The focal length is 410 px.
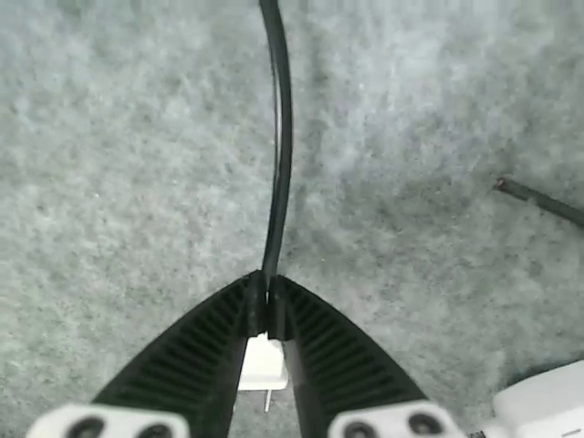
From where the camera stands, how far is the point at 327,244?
135 mm

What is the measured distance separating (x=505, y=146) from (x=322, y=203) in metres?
0.056

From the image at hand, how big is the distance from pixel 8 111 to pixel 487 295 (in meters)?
0.161

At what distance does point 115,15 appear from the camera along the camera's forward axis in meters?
0.106

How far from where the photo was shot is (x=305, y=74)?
11.2cm

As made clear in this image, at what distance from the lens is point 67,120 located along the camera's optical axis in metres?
0.118

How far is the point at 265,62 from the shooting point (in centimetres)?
11.1

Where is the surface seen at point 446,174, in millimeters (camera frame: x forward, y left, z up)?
(125, -44, 14)

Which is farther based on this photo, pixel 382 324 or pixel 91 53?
pixel 382 324

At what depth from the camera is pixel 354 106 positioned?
0.380 ft

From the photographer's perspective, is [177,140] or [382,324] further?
[382,324]

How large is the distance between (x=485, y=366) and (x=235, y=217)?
0.360 ft

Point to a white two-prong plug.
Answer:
[262,360]

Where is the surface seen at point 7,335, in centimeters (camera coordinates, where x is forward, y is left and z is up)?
(15.2, 10.9, -4.3)

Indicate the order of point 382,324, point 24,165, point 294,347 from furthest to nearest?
point 382,324 → point 24,165 → point 294,347

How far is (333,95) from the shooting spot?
0.114 m

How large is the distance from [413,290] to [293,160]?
0.063 meters

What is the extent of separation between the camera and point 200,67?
0.366ft
